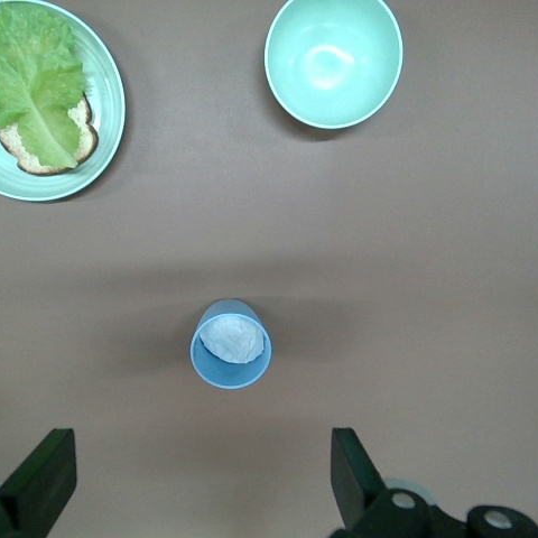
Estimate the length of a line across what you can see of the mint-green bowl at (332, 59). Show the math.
True size ≈ 13.6 cm
Opposite edges: (265, 65), (402, 65)
Size in the image = 402 − 265 = 137 px
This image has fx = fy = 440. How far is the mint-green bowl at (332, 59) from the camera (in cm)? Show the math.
Distance from the camera = focal length × true size / size in the image = 440 × 13.6 / 137 = 43.7 cm
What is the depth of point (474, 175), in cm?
50.4
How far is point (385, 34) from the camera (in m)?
0.433
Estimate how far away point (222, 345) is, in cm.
48.6
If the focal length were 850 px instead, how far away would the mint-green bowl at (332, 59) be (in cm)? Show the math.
Distance from the camera = focal length × true size / size in the image = 850 × 13.6 / 137 = 84.4 cm
